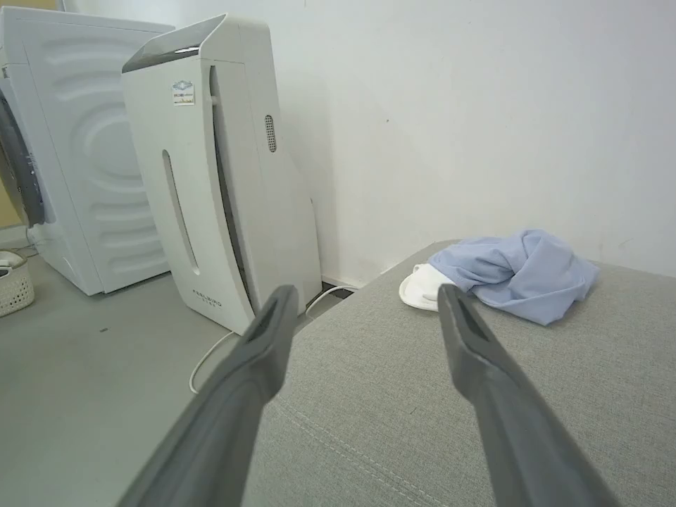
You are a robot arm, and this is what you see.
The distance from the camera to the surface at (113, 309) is 1.310 m.
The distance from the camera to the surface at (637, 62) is 0.505 m.
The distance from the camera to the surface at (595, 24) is 0.525 m.
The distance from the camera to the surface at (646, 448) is 0.228 m.
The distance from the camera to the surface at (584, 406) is 0.266 m.
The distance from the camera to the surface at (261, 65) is 0.789 m.
